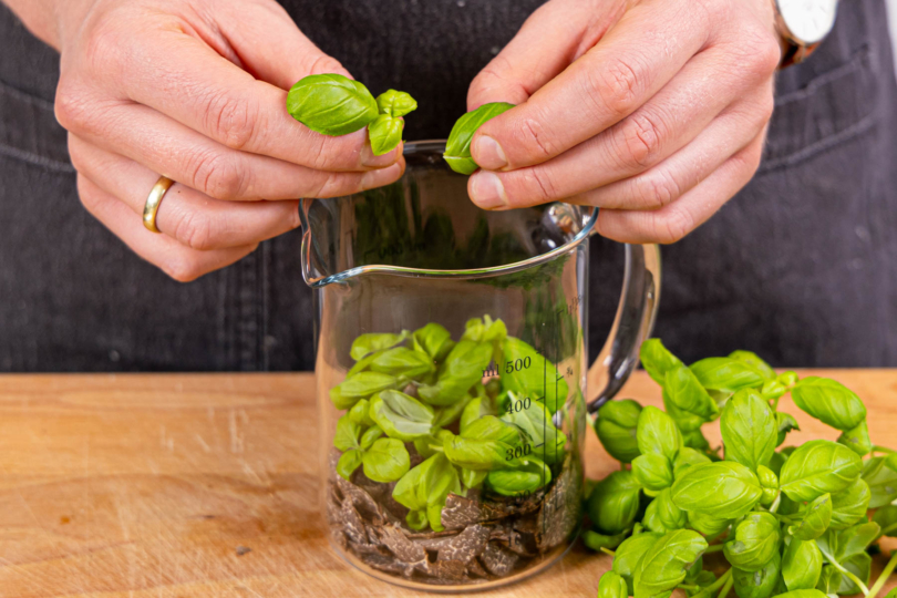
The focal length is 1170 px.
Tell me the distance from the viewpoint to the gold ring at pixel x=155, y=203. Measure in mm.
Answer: About 430 mm from the camera.
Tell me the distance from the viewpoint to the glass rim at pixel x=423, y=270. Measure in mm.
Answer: About 368 mm from the camera.
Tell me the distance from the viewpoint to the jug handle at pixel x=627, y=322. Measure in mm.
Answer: About 462 mm from the camera.
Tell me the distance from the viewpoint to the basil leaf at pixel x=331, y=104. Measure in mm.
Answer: About 373 mm from the camera.
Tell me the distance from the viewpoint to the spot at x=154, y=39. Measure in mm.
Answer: About 399 mm from the camera.
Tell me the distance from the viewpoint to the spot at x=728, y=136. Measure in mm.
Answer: About 428 mm from the camera.
